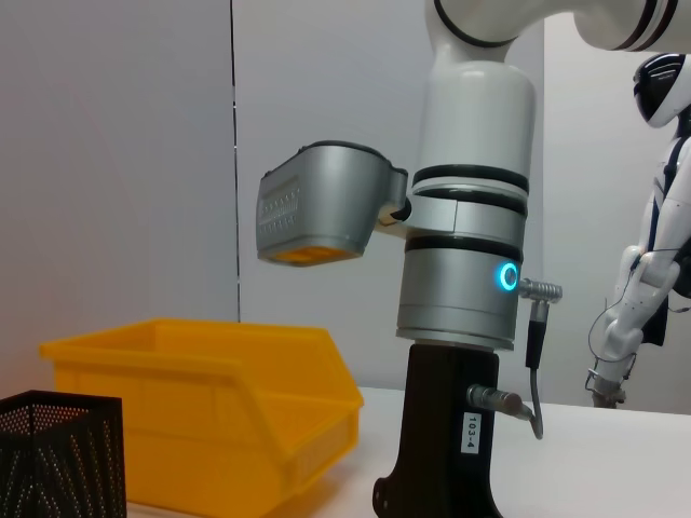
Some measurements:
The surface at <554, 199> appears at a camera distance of 245 cm.
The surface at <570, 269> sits 244 cm from the camera.
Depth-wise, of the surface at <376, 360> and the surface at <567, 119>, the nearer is the surface at <376, 360>.
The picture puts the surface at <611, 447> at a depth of 61 cm.
